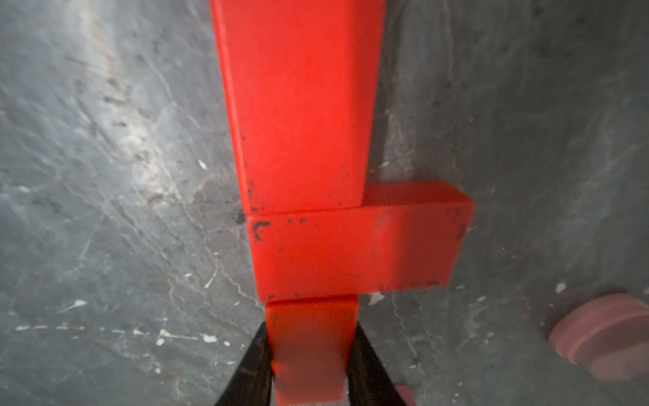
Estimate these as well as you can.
measured depth of the spot at column 75, row 337 (millimeters) = 93
camera-to-spot at column 210, row 246 distance (millimeters) = 79
sensor-to-spot at column 149, row 323 distance (millimeters) = 93
the spot at column 396, row 184 z distance from camera (millimeters) = 71
3D distance between the spot at column 75, row 337 and the spot at column 149, row 323 (millimeters) = 31
